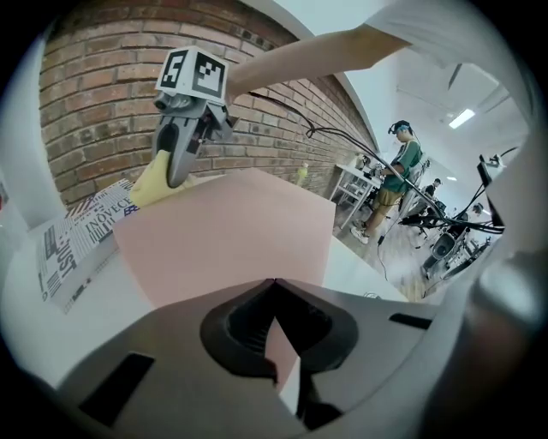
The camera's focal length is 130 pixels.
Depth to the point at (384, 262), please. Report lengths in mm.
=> Roughly 1428 millimeters
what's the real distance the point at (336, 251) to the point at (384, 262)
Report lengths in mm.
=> Roughly 1928 millimeters
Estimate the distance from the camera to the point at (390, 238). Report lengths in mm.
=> Roughly 1972 millimeters
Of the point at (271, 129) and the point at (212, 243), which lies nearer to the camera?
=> The point at (212, 243)
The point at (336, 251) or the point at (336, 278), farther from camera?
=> The point at (336, 251)
